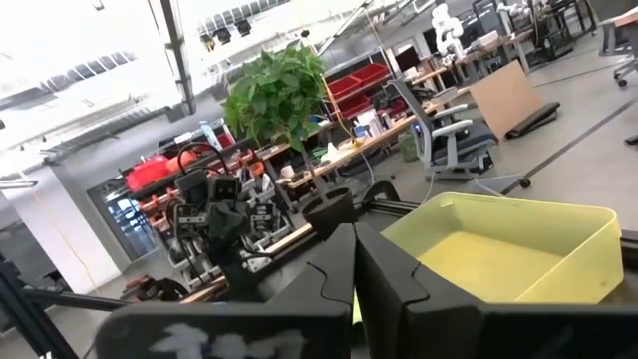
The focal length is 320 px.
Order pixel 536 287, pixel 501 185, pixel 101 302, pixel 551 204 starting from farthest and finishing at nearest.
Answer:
1. pixel 501 185
2. pixel 101 302
3. pixel 551 204
4. pixel 536 287

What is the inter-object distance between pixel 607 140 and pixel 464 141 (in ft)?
3.457

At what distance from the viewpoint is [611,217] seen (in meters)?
0.301

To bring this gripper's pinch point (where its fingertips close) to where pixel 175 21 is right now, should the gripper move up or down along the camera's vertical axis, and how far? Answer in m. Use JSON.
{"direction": "up", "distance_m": 1.892}

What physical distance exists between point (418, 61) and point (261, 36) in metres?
2.432

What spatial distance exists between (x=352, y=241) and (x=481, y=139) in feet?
10.050

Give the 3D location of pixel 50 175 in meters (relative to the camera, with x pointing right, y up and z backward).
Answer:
(-4.105, 0.119, -4.835)

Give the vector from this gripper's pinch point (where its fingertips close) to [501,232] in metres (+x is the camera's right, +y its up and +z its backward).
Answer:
(0.240, -0.050, -0.330)

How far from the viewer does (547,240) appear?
0.376 m

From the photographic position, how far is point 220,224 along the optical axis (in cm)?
56.3

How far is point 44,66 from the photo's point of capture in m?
3.682

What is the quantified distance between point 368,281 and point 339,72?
5307 millimetres

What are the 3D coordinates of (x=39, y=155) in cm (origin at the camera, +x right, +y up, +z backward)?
(-421.1, 41.7, -476.5)

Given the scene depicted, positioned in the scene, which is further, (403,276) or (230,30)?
(230,30)

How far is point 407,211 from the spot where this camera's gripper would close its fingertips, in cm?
64.6

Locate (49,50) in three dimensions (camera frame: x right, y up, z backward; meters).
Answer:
(-3.010, 1.474, -3.534)

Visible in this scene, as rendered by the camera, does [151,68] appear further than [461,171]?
Yes

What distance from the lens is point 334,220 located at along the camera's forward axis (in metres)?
0.746

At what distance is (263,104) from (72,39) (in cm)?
418.4

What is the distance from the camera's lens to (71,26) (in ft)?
11.209

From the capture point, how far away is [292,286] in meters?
0.063

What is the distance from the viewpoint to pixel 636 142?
7.516 ft

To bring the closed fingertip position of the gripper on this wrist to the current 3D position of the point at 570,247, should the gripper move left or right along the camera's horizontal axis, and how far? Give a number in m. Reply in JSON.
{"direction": "right", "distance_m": 0.268}

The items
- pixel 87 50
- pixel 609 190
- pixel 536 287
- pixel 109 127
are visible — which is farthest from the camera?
pixel 109 127

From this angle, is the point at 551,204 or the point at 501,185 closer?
the point at 551,204

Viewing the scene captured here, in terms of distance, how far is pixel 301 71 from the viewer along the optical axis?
654 mm

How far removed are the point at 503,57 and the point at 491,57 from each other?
218 millimetres
